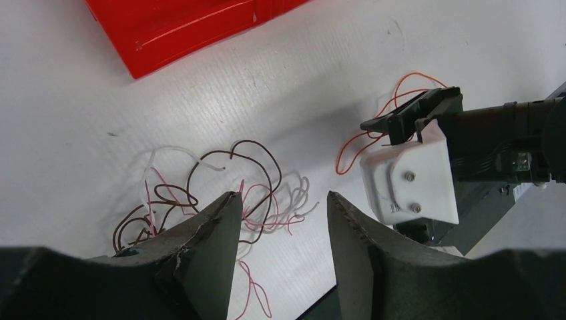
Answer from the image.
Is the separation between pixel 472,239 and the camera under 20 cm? No.
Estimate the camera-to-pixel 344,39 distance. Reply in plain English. The range from the camera to pixel 344,39 is 30.7 cm.
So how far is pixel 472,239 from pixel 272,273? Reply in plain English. distance from pixel 472,239 to pixel 272,273 is roughly 35.0 cm
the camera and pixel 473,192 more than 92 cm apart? No.
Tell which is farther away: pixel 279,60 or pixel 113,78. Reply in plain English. Of pixel 279,60 and pixel 113,78, the more distant from the viewpoint is pixel 279,60.
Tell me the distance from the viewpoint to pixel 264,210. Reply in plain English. From where the picture was taken, pixel 264,210 is about 29.7 cm away.
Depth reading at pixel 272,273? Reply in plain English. The distance between the lens and pixel 272,273 is 31.2 cm.
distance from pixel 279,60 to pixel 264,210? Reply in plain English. Pixel 264,210 lies at a distance from pixel 279,60 of about 15.0 cm.
